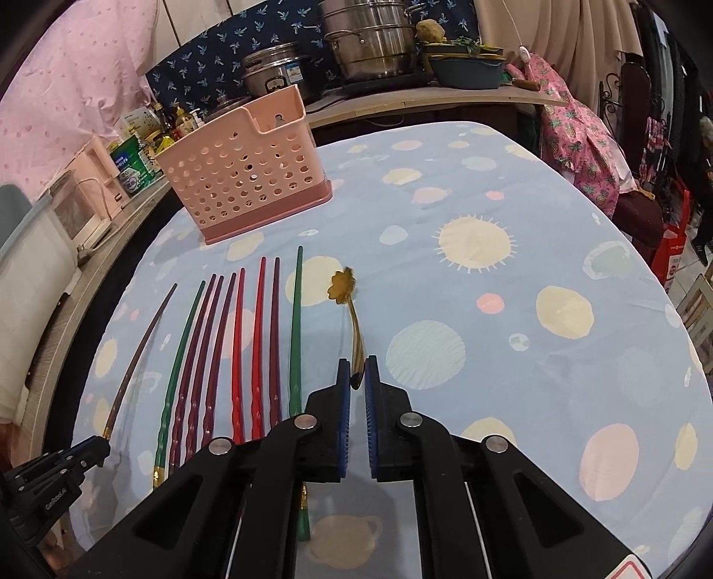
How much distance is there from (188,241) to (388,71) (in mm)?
724

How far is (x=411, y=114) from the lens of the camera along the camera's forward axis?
58.0 cm

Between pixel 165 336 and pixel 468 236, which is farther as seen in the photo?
pixel 165 336

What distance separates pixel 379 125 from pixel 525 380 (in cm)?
67.7

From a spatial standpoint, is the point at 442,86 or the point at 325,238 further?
the point at 442,86

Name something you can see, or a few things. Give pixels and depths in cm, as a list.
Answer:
- gold spoon [350,311]: 19.9 cm

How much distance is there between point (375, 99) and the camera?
58.1cm

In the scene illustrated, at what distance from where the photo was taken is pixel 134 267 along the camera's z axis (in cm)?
41.6

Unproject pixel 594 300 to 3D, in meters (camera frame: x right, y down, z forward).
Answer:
(0.173, 0.001, 0.147)

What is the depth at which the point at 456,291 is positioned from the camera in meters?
0.187

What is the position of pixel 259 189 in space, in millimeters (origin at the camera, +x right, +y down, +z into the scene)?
(-116, -129, 290)

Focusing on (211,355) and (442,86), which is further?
(442,86)

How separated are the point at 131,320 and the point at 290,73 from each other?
84.8 cm

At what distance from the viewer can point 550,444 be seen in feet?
0.349

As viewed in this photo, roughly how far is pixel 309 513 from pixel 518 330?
0.167 meters

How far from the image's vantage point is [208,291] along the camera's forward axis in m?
0.259

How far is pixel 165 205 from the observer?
0.522m

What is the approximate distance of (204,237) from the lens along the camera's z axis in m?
0.354
